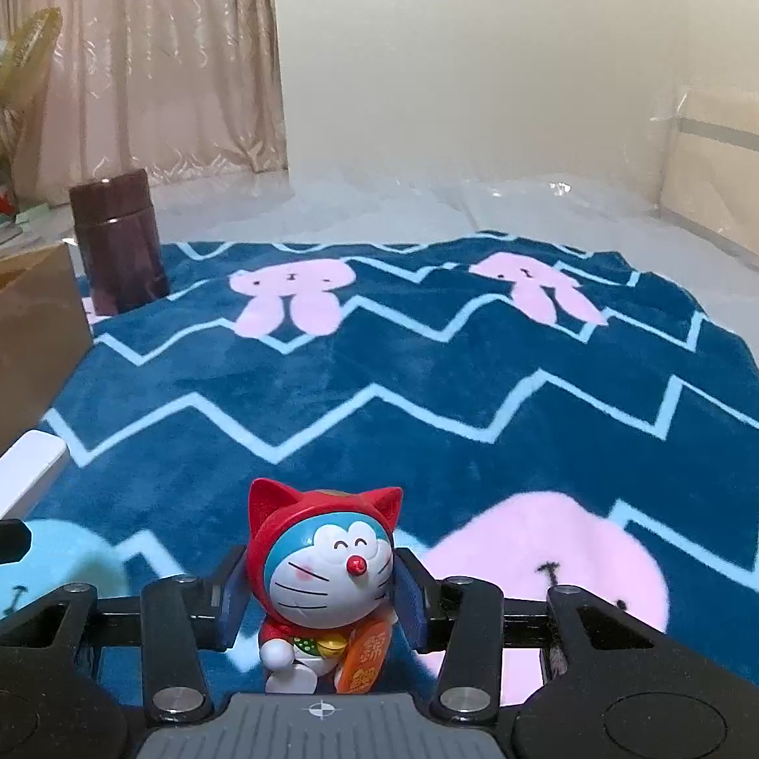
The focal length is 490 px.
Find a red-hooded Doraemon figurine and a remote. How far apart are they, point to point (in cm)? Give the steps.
Red-hooded Doraemon figurine: at (320, 554), depth ≈ 11.6 cm
Remote: at (7, 492), depth ≈ 18.5 cm
Gap across the image ≈ 13.9 cm
Depth gap = 18.5 − 11.6 = 6.9 cm
Straight-line distance = √(gap across the image² + depth gap²) = √(13.9² + 6.9²) = 15.5 cm
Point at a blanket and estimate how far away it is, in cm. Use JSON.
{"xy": [564, 418], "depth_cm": 34.1}
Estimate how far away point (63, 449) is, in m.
0.205
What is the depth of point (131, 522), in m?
0.296
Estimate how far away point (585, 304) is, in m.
0.500
